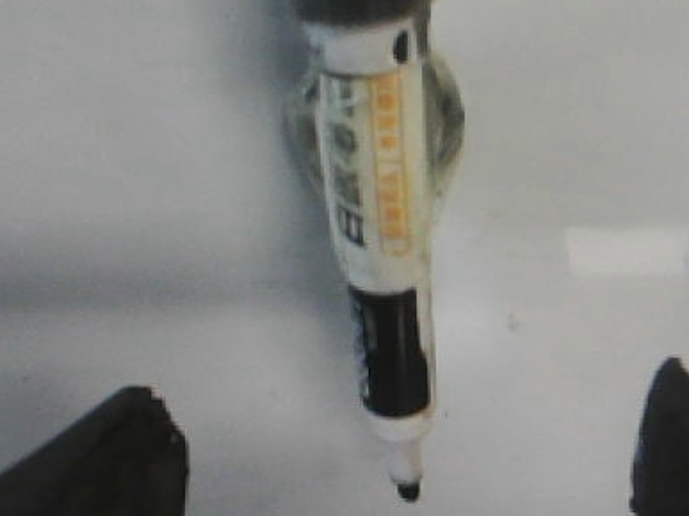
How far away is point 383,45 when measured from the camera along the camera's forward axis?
121 millimetres

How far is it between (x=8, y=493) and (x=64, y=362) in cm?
10.1

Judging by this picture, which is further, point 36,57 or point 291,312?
point 291,312

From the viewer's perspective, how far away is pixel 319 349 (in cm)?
18.4

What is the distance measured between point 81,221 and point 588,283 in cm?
9.8

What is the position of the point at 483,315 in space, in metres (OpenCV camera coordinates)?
(0.028, 0.012, 0.178)

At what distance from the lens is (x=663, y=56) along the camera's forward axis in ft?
0.469

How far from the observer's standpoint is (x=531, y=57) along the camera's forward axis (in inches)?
5.62

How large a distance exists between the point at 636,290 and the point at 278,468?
0.304 feet

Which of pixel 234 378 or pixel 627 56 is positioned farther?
pixel 234 378

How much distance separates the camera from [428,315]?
0.154 meters

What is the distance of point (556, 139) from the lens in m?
0.152

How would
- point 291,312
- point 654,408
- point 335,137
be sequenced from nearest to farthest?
point 654,408
point 335,137
point 291,312

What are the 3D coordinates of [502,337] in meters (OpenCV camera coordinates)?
(0.033, 0.017, 0.181)

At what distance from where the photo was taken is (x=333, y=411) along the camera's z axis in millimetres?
196

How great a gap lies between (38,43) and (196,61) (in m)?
0.025

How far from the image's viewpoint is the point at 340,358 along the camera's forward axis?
18.6 cm

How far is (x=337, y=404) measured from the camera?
194 millimetres

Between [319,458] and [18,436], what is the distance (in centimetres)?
6.6

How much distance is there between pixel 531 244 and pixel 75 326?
9.3 centimetres

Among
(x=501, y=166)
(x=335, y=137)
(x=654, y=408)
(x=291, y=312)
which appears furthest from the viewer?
(x=291, y=312)

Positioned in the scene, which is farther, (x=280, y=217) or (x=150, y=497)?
(x=280, y=217)

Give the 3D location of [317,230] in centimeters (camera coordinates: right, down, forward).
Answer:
(-0.5, -0.5, 16.6)
